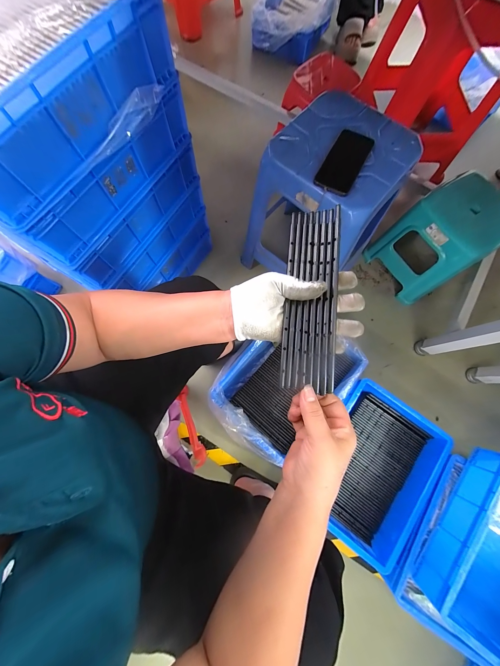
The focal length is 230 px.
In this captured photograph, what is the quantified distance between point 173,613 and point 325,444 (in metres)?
0.289

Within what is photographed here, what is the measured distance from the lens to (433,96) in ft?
3.038

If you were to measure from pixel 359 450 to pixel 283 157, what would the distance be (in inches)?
32.69

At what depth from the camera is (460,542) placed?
1.797 ft

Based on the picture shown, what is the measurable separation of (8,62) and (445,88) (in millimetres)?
1389

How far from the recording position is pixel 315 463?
0.224 m

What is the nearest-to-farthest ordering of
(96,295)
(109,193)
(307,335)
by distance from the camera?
(307,335), (96,295), (109,193)

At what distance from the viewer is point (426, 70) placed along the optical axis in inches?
26.75

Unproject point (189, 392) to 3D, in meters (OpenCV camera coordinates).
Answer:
(-0.205, 0.201, 0.772)

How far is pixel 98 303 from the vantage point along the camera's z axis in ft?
0.978

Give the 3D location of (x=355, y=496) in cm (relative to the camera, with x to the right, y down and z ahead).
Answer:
(32.6, 50.5, 70.1)

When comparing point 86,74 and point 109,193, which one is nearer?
point 86,74

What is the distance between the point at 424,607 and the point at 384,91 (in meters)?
1.675

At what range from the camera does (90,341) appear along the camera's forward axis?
0.293 meters

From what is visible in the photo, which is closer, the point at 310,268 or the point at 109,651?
the point at 109,651

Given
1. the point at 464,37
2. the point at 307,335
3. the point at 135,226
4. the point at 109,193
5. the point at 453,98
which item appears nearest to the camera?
the point at 307,335

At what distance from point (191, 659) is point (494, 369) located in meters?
1.010

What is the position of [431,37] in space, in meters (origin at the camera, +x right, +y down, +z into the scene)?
(0.515, -0.839, 0.645)

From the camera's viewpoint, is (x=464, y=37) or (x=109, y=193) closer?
(x=109, y=193)

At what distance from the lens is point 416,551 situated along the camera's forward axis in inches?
23.80

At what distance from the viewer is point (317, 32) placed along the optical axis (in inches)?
43.63

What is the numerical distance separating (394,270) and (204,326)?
821mm

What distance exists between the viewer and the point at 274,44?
40.47 inches
